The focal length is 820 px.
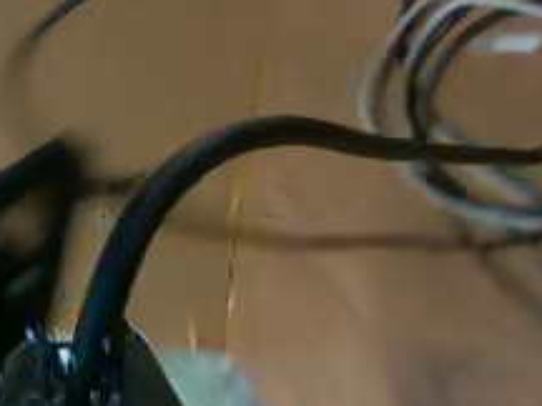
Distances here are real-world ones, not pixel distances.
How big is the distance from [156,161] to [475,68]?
536mm

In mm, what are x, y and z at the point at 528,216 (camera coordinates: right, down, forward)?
(143, 5, 526)

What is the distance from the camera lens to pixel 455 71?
59.6cm

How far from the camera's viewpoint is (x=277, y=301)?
94.1 centimetres

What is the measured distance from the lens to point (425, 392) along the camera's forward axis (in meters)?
0.636

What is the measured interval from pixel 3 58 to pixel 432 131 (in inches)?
21.50

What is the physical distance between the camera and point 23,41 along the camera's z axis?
940 millimetres

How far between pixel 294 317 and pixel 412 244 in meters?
0.264

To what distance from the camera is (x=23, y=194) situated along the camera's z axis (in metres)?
0.334

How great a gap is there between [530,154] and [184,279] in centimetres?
64.9

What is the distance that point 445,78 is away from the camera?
2.003ft

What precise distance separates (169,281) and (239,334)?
0.111 m

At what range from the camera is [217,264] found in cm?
110.4

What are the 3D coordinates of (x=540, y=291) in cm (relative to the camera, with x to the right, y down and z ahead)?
(14.4, 4.7, 51.6)

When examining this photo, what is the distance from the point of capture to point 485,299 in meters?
0.568

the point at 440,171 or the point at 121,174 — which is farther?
the point at 121,174

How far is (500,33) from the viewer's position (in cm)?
55.0

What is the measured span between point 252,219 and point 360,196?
0.313 metres

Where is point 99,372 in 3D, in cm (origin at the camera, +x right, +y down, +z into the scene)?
(-1.8, 1.7, 8.4)
